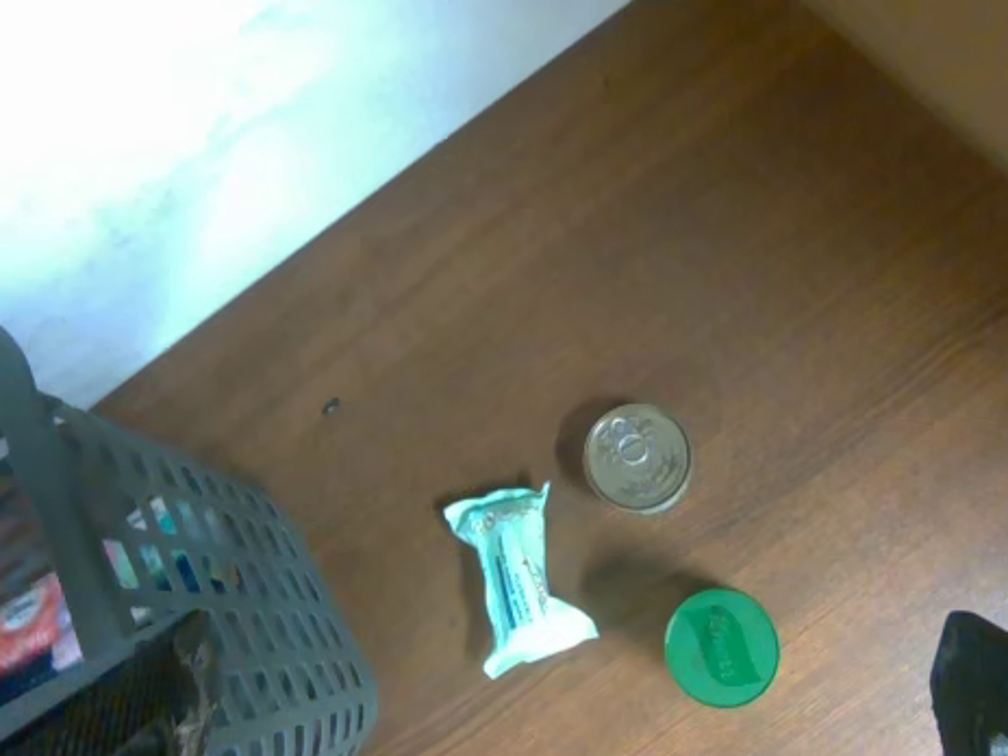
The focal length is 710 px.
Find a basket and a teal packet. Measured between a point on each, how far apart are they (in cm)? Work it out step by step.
Basket: pixel (38, 492), depth ≈ 28.3 cm
Teal packet: pixel (539, 626), depth ≈ 45.6 cm
Offset in the image plane ≈ 22.4 cm
Depth offset = 45.6 - 28.3 = 17.3 cm
Straight-line distance = √(offset in the image plane² + depth offset²) = √(22.4² + 17.3²) = 28.3 cm
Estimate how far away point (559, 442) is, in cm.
53.8
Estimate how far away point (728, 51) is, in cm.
60.5
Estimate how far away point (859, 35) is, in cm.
58.2
